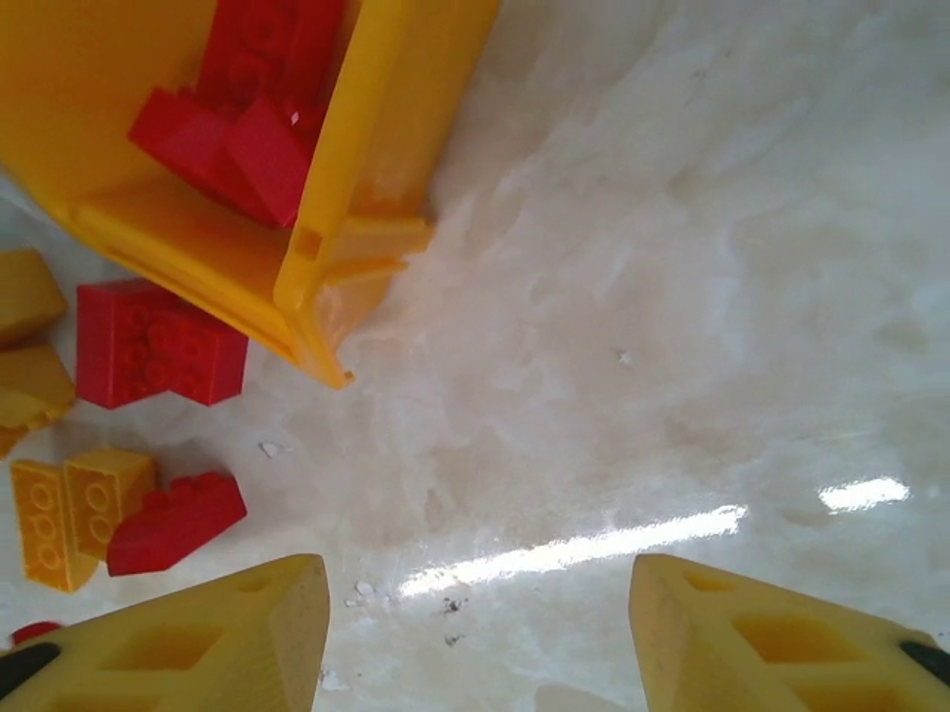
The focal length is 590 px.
Stitching this image onto the right end of a panorama, would the red lego located at <183, 518> sit nearer the stitch line than the far edge?
yes
Which border of the image, right or left, is nearer to the red lego located at <183, 518>?
left
If the yellow bin located at <83, 63> were pushed directly toward the centre of the photo, which way would it move in the image, right or left?
right
Is the yellow bin located at <83, 63>'s pixel x-coordinate greater than half the image width?
no
